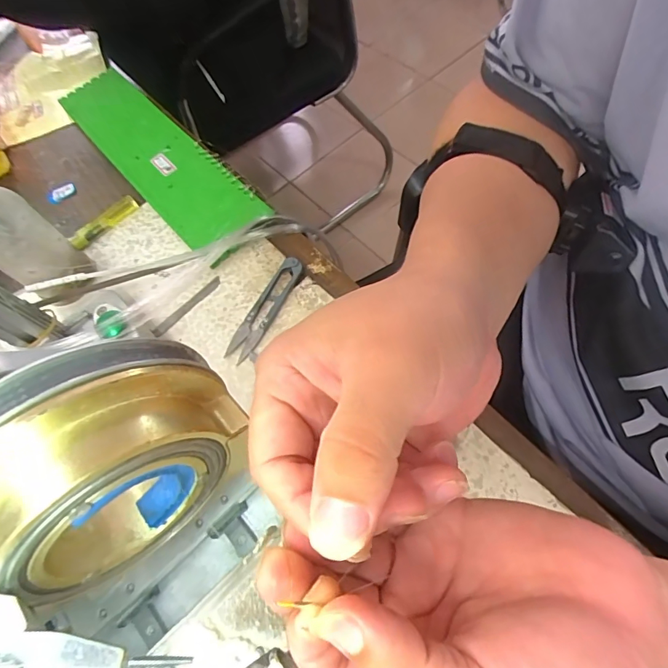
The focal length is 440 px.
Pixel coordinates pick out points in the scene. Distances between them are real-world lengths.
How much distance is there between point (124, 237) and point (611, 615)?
1.512 ft

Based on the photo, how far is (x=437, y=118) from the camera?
1.472m

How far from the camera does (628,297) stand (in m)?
0.271

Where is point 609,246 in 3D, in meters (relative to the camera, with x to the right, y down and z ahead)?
(0.166, -0.053, 0.266)

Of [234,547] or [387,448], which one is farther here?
[234,547]

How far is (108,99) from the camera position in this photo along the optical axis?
518 millimetres

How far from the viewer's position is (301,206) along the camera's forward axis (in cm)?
132.7

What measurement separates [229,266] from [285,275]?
0.184 ft

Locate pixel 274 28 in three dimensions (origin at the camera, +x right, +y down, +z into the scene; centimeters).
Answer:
(-11.4, -57.8, 83.5)

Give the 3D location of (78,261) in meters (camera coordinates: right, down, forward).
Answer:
(-0.238, -0.067, 0.410)

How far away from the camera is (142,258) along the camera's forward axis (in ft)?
1.386

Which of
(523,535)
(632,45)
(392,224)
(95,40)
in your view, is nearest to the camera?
(523,535)

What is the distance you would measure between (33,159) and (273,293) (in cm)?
35.3

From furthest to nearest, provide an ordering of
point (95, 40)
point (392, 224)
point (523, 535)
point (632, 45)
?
point (392, 224) → point (95, 40) → point (632, 45) → point (523, 535)

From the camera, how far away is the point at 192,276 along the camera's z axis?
401 mm

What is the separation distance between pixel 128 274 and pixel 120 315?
0.207ft

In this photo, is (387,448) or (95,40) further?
(95,40)

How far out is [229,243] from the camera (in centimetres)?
39.5

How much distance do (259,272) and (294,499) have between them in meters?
0.283

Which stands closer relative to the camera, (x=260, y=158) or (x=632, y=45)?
(x=632, y=45)

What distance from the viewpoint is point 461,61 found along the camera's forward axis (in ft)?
4.881

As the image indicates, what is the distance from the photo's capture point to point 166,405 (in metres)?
0.175

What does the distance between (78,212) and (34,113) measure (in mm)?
185
